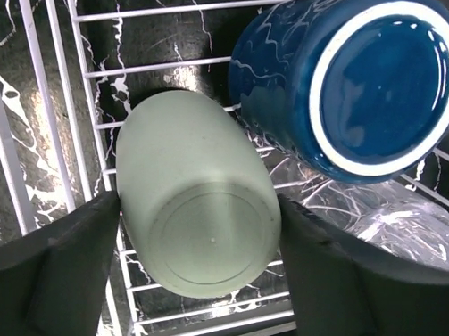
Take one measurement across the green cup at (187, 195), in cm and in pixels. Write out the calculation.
Real size ≈ 5.4 cm
Endpoints: (124, 220), (263, 166)
Size in pixels = √((263 - 124)² + (220 - 166)²) = 149 px
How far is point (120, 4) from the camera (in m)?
0.212
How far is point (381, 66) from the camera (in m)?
0.139
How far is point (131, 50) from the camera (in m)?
0.220
